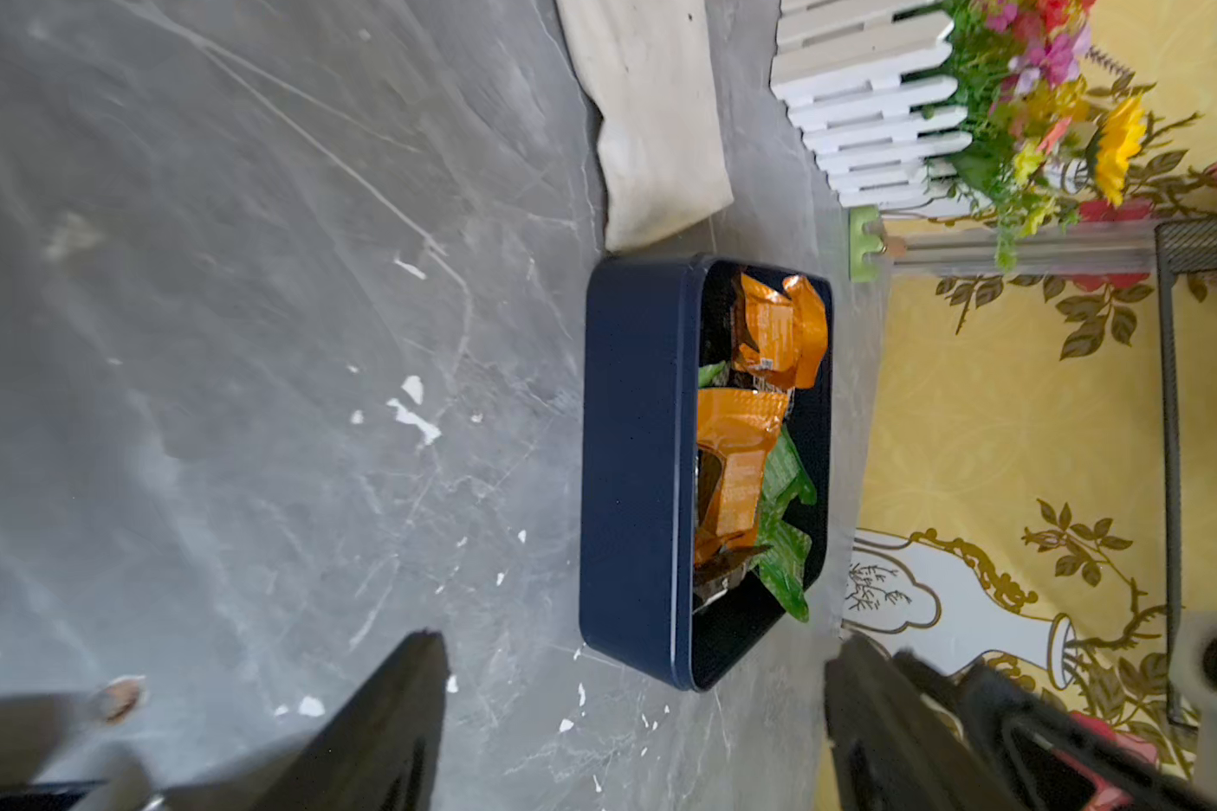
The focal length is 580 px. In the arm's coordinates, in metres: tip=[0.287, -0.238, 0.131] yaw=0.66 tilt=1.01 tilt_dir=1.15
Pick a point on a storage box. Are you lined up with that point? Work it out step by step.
Storage box: pixel (631, 463)
Going straight down, the gripper lands at: (274, 512)
Gap right in the picture ≈ 0.134 m
Gap up in the picture ≈ -0.010 m (measured parallel to the ground, though from here the point appears above the landing spot)
Picture right, in the arm's axes = (cos(yaw), sin(yaw)) = (cos(0.66), sin(0.66)) = (0.790, 0.613)
Picture up, in the arm's axes = (-sin(yaw), cos(yaw)) = (-0.613, 0.790)
Move = gap right * picture right + gap up * picture up = 0.134 * (0.790, 0.613) + (-0.010) * (-0.613, 0.790) = (0.112, 0.074) m
Goal = tip + move = (0.287, -0.238) + (0.112, 0.074) = (0.399, -0.164) m
Distance to move = sqrt(0.112^2 + 0.074^2) = 0.134 m
Lined up (within 0.02 m)? 0.134 >= 0.02, so no
